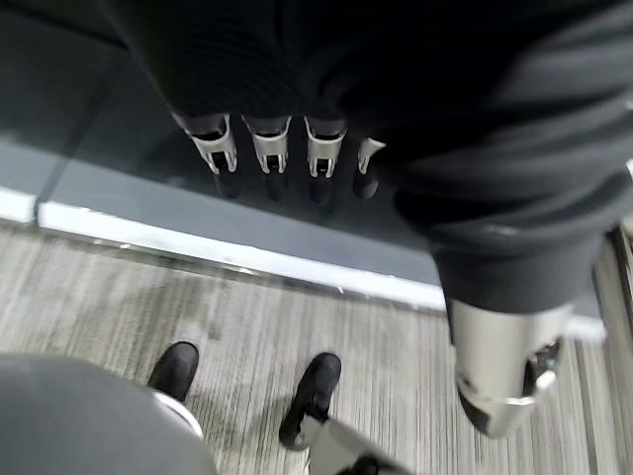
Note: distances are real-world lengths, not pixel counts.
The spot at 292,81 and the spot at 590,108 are 7 cm apart.
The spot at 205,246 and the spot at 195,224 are 4 cm apart.
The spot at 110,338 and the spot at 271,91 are 61 cm apart.
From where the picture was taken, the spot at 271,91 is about 8 cm away.
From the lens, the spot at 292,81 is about 7 cm away.
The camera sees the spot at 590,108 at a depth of 7 cm.
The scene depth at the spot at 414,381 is 69 cm.
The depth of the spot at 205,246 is 48 cm.
